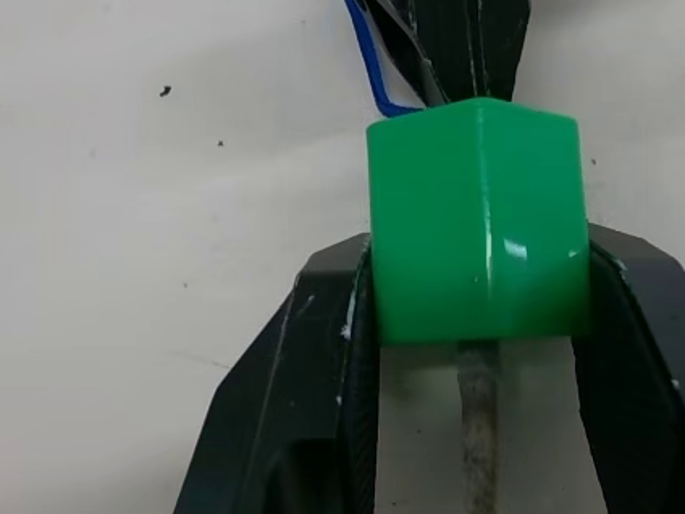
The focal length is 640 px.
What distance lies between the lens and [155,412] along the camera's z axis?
3.84 inches

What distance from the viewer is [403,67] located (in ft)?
0.297

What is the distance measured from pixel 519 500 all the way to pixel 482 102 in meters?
0.051

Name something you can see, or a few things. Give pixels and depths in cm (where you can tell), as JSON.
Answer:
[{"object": "green block", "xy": [477, 220], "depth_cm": 7.4}, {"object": "blue lace", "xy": [370, 60]}]

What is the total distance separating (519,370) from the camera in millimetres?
89

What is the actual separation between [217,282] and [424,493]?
44 millimetres

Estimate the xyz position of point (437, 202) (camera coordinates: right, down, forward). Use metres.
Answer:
(0.012, -0.007, 0.077)

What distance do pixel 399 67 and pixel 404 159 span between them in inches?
0.75

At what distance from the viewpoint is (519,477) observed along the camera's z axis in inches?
3.29

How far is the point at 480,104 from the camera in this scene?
0.076 meters

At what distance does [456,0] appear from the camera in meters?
0.077

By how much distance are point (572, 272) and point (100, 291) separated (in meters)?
0.072

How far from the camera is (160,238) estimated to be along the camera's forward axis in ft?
0.345

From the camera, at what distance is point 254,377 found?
0.069 meters

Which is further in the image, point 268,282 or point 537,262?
point 268,282

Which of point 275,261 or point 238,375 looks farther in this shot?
point 275,261

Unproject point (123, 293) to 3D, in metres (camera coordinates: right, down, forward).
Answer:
(-0.034, 0.005, 0.104)
